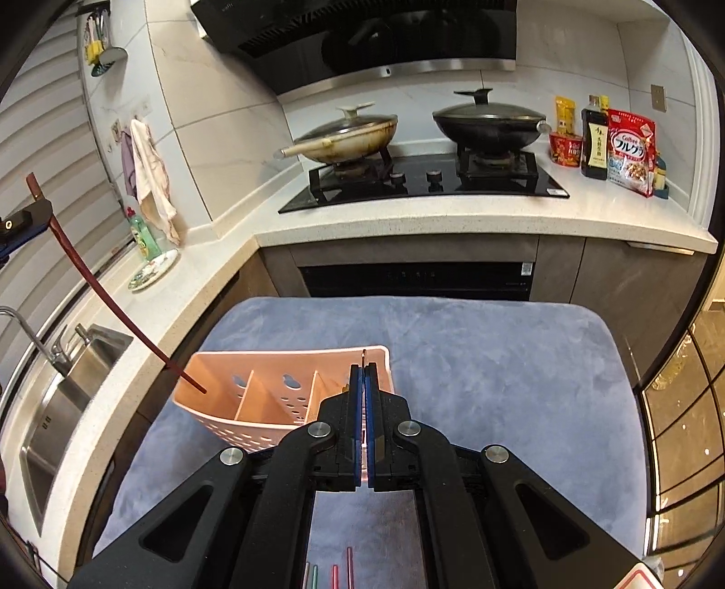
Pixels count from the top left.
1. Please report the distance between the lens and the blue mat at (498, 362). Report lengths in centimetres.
32.3 centimetres
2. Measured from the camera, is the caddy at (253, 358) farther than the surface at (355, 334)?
no
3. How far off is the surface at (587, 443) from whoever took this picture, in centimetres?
20.7 centimetres
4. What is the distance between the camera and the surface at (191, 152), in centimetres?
57.3 centimetres
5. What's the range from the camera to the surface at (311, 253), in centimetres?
68.3 centimetres
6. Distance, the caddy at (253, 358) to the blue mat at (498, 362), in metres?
0.284 metres
